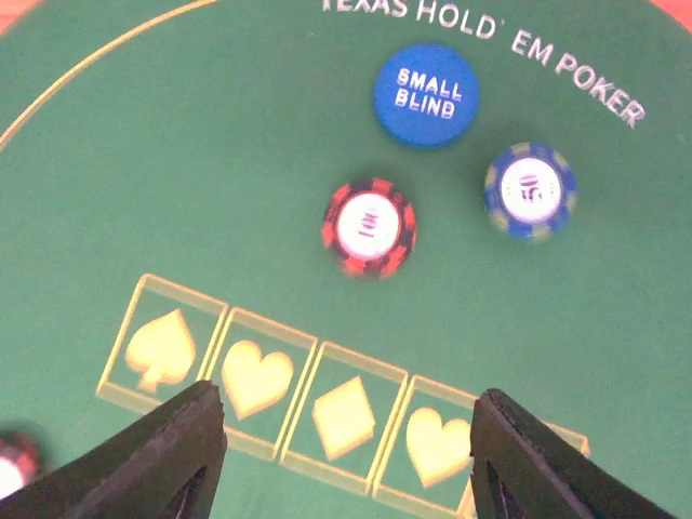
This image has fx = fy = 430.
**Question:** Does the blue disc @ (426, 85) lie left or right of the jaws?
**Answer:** right

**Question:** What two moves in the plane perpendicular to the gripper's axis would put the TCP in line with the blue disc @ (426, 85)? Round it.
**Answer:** right 0.03 metres, up 0.06 metres

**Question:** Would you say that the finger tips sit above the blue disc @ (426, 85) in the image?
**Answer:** no

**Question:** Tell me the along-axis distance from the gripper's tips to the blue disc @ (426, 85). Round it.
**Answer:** around 0.14 metres

